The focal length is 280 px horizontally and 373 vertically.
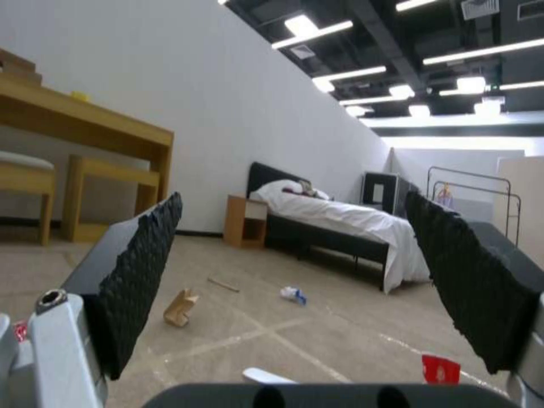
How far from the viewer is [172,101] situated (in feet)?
9.30

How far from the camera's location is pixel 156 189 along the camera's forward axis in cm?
235.3

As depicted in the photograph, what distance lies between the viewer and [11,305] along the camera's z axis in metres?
1.02

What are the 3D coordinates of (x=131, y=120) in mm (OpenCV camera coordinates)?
(-1135, -488, 2195)

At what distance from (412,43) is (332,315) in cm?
629.5

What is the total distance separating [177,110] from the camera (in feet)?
9.47

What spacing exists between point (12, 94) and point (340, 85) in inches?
299.27

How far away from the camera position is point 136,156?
2.56m

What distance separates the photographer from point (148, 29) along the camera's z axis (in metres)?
2.61

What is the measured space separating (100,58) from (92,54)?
0.194 feet

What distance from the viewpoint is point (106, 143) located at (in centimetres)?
233.1

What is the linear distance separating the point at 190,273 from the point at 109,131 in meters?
1.15

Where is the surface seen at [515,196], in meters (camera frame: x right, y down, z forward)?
(3.931, -0.067, 4.468)

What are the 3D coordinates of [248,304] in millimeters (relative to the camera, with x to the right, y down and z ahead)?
(-137, 419, 1508)

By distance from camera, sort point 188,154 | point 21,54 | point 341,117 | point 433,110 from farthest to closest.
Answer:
1. point 433,110
2. point 341,117
3. point 188,154
4. point 21,54

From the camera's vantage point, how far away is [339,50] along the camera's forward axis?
22.197 ft

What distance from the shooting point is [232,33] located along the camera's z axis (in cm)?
329.7

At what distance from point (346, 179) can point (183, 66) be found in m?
3.60

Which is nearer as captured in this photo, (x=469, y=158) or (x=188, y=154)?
(x=188, y=154)

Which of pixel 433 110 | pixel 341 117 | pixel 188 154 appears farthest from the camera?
pixel 433 110

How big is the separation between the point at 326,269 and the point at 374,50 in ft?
17.09

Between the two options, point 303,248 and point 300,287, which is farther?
point 303,248
